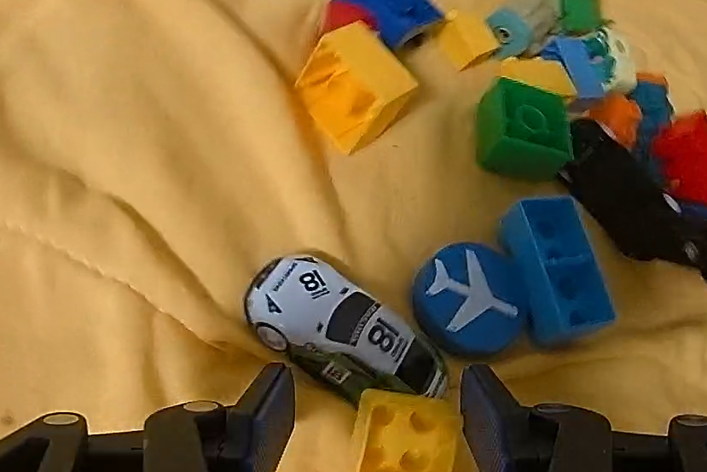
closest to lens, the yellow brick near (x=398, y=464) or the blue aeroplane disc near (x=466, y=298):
yellow brick
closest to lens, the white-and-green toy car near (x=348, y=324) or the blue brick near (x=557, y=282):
white-and-green toy car
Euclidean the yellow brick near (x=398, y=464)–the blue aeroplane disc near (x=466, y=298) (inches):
2.7
